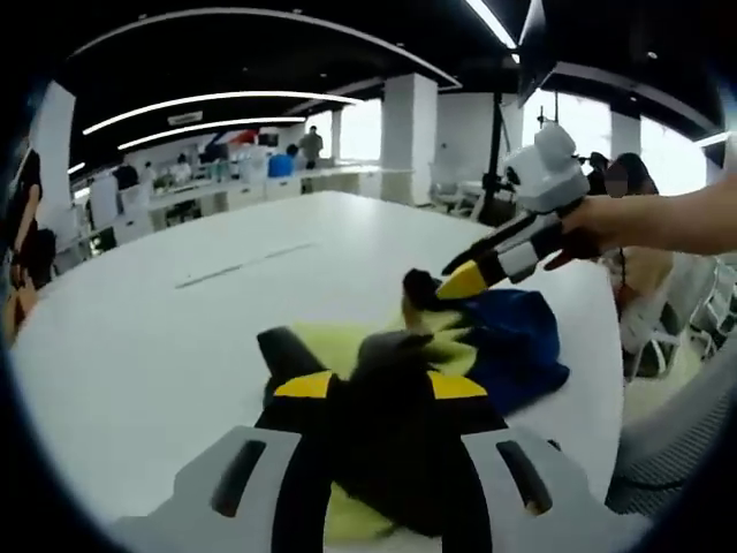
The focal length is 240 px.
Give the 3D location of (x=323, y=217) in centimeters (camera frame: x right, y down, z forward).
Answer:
(-16.2, -15.8, 68.4)

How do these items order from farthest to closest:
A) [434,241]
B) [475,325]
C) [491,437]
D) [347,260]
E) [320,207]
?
[320,207], [434,241], [347,260], [475,325], [491,437]

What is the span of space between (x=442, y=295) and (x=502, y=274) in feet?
0.174

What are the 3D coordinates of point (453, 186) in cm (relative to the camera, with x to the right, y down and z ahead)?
(108.6, -125.9, 332.4)

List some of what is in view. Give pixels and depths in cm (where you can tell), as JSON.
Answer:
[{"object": "office chair", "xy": [679, 451]}, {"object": "white table", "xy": [174, 334], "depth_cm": 21.5}]

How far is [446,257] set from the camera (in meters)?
0.439

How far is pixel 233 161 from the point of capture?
13.849ft

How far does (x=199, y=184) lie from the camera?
3.634 m

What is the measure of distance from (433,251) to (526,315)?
0.884 ft

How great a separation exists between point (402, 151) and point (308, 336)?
445.8cm

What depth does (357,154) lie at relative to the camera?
17.322 feet

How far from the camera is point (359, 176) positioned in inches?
114.45

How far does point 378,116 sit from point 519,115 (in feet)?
9.873

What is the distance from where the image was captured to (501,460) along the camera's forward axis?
4.7 centimetres

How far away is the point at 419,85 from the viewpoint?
11.394 feet

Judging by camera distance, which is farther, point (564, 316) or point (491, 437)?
point (564, 316)

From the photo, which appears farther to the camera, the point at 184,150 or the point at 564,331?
the point at 184,150

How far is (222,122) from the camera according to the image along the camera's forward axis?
171.29 inches
